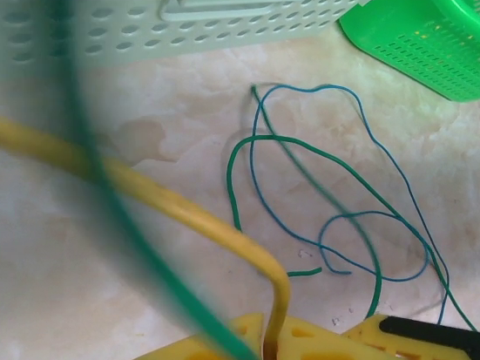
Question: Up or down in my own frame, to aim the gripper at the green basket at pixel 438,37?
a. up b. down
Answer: a

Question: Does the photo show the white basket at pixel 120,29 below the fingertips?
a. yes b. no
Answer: b

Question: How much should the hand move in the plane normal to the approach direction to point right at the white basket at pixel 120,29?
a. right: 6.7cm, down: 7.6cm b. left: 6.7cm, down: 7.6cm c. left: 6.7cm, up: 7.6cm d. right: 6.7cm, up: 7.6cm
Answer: c

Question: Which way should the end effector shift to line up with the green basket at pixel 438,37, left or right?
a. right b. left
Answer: a

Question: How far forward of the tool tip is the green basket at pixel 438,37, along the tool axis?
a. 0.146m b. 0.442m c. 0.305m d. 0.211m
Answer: d

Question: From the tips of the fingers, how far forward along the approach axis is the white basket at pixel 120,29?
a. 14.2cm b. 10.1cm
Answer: b

